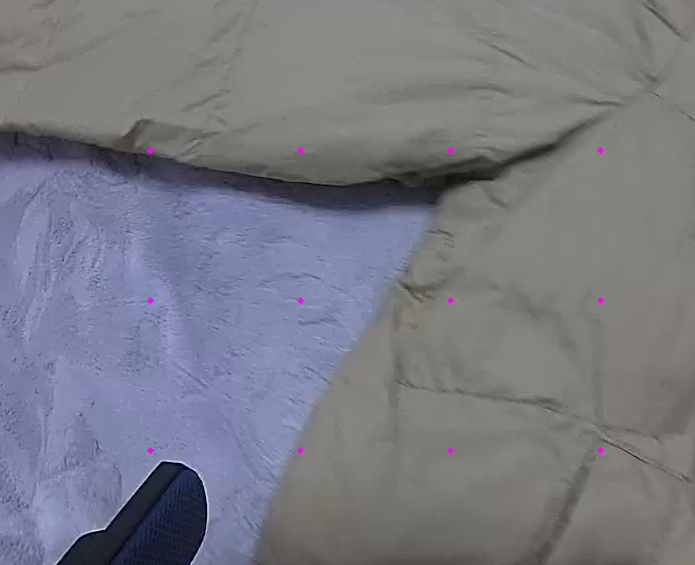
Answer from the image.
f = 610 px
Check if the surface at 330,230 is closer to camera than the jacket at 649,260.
no
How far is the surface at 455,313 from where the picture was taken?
around 17.9cm
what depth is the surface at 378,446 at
around 16.5cm
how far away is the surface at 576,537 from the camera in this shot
around 15.2cm
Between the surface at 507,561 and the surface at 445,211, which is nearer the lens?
the surface at 507,561
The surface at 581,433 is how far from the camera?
around 16.4cm
